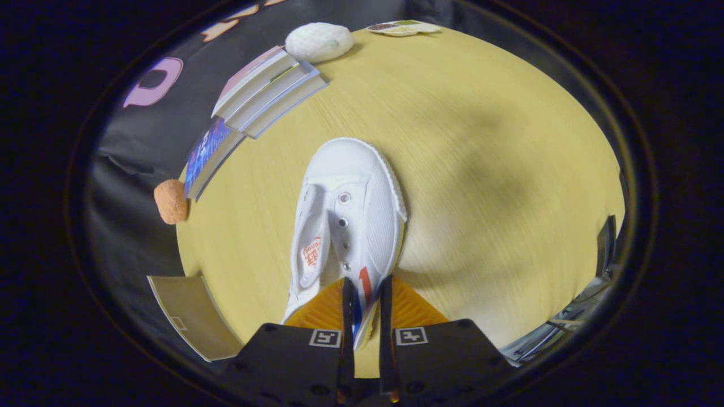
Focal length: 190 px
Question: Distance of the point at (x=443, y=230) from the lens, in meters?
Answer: Close to 0.161 meters.

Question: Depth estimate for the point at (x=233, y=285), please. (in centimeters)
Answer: That's 24.9 centimeters.

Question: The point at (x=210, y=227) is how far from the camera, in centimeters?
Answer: Roughly 29.1 centimeters.

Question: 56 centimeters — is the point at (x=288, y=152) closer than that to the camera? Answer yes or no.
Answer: Yes.

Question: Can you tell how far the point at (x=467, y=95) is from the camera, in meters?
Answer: Around 0.164 meters.

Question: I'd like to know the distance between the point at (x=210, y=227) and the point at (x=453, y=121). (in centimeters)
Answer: I'd say 47.6 centimeters.

